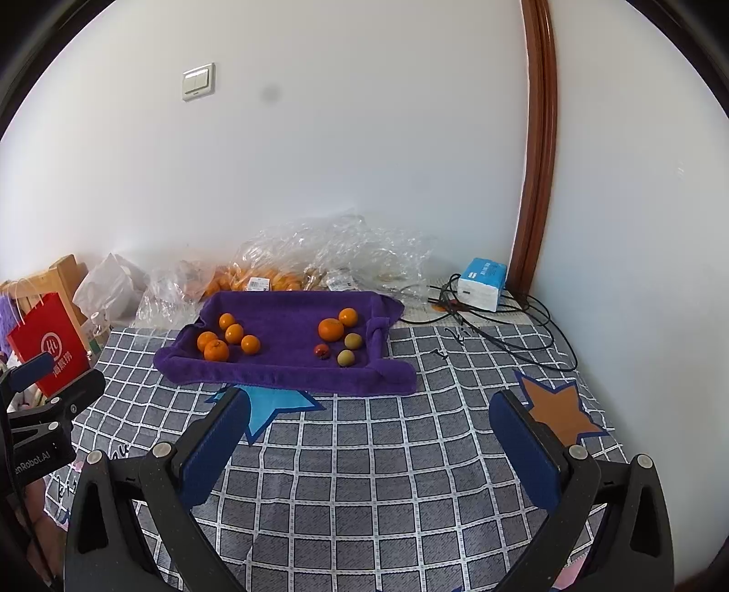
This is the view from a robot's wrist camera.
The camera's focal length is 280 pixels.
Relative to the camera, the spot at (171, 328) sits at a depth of 45.1 cm.
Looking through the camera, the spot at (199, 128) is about 46.0 cm away.
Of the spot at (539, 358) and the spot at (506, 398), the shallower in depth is the spot at (506, 398).
